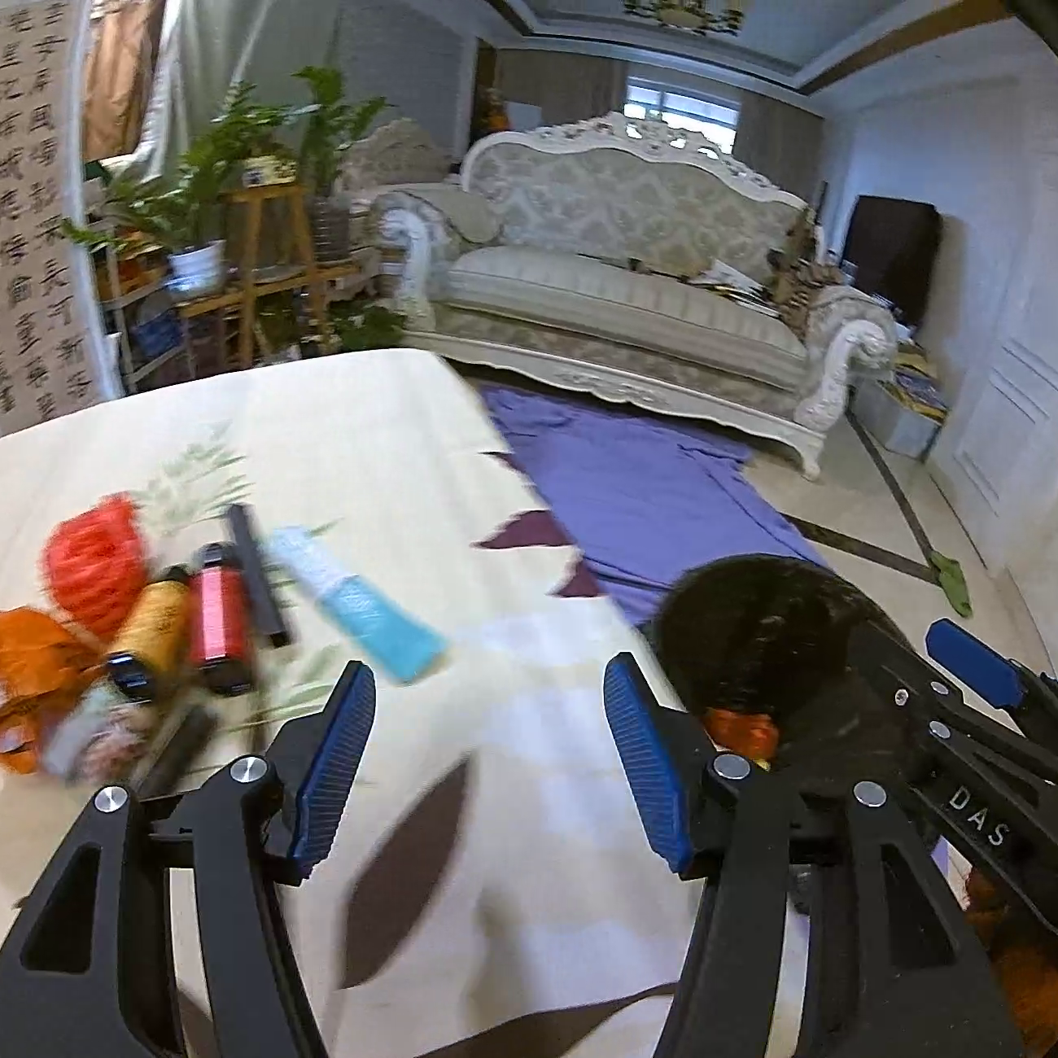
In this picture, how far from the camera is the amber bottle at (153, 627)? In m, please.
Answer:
Estimated at 0.151 m.
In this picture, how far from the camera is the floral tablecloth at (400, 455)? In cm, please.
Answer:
The camera is 29.1 cm from the floral tablecloth at (400, 455).
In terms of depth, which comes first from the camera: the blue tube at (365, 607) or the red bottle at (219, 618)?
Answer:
The red bottle, I think.
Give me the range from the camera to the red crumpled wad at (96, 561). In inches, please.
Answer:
6.0 in.
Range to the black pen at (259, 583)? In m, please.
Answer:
Somewhere near 0.201 m.
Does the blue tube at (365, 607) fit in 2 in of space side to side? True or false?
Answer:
True.
